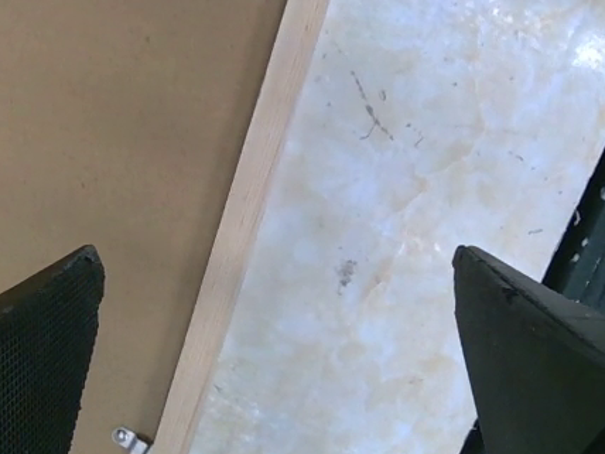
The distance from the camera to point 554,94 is twenty-five centimetres.
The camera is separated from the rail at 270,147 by twenty-five centimetres.
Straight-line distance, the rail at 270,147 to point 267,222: three centimetres.
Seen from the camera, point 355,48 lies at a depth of twenty-four centimetres.
